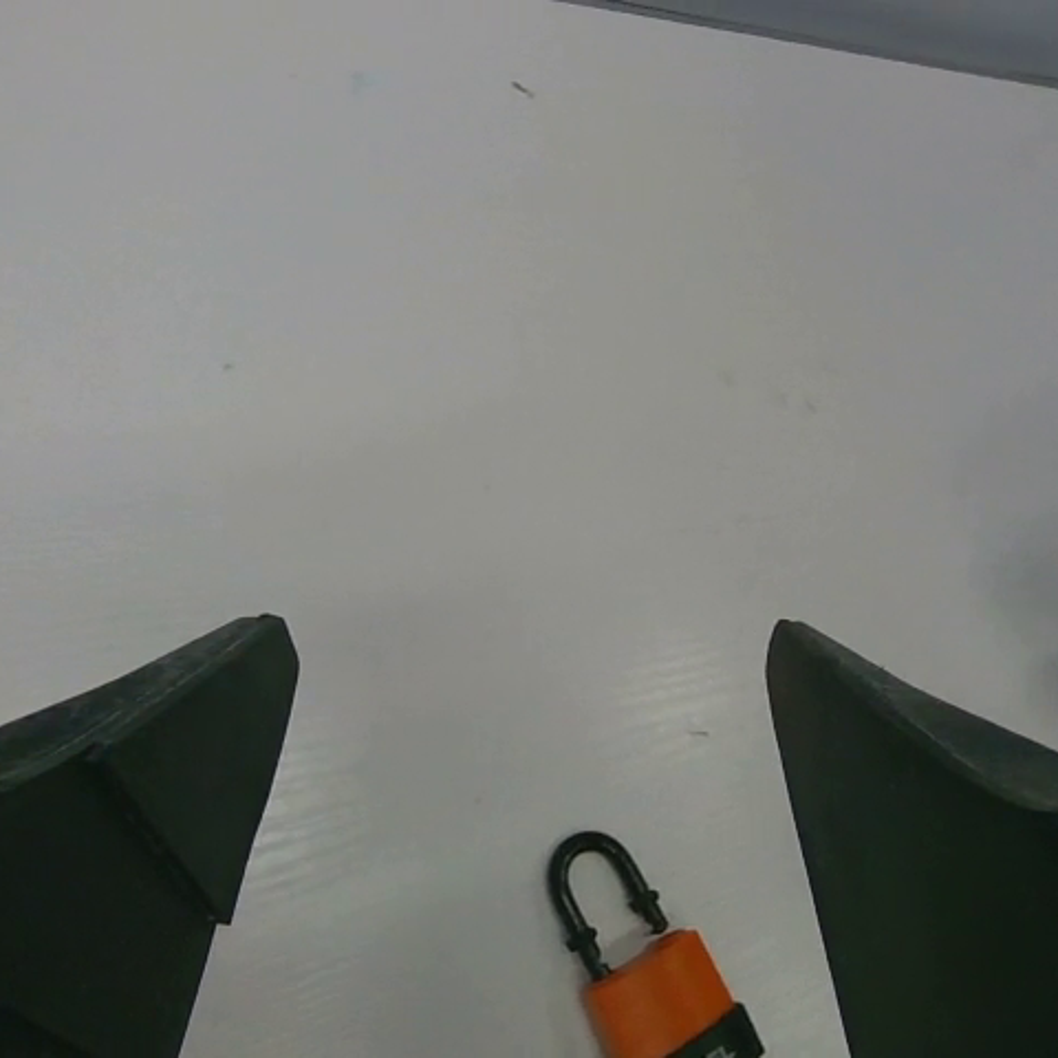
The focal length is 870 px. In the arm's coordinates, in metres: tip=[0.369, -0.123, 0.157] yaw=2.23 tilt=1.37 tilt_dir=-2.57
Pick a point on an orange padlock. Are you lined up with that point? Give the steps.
Orange padlock: pixel (664, 1003)
Spot straight below the gripper: (364, 780)
Gap right in the image ≈ 0.096 m
Gap up in the image ≈ -0.064 m
Image right, in the arm's axes = (cos(yaw), sin(yaw)) = (cos(2.23), sin(2.23)) = (-0.612, 0.790)
Image up, in the arm's axes = (-sin(yaw), cos(yaw)) = (-0.790, -0.612)
Move = gap right × image right + gap up × image up = 0.096 × (-0.612, 0.790) + (-0.064) × (-0.790, -0.612) = (-0.008, 0.115) m
New position = tip + move = (0.369, -0.123) + (-0.008, 0.115) = (0.361, -0.008) m
Length of the move = √((-0.008)² + 0.115²) = 0.115 m
Lined up (within 0.02 m)? 0.115 ≥ 0.02, so no
